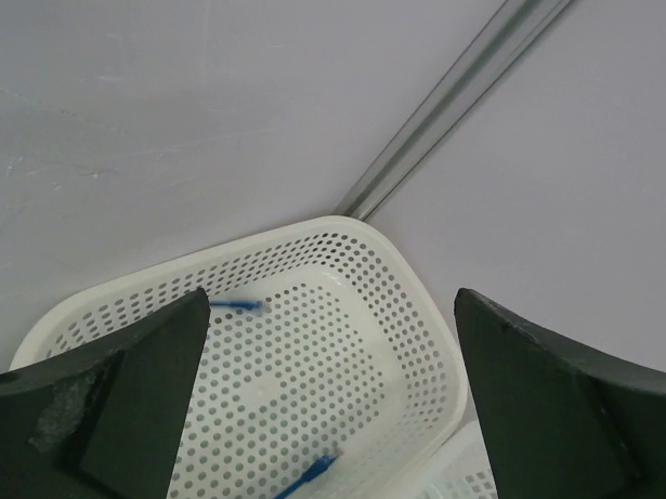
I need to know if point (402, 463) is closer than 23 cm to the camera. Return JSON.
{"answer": false}
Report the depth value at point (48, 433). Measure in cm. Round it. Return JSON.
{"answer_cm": 7}
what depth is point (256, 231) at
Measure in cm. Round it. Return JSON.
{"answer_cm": 40}
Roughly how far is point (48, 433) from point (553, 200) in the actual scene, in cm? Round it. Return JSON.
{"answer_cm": 35}
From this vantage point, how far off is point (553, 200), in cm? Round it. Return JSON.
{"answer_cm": 33}
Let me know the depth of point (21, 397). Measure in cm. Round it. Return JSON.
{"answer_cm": 6}
